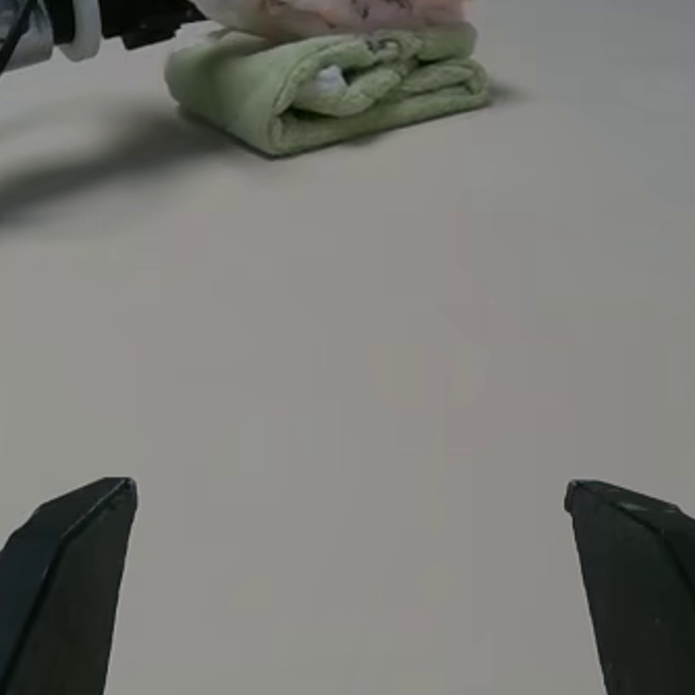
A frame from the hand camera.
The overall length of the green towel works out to 19.8cm.
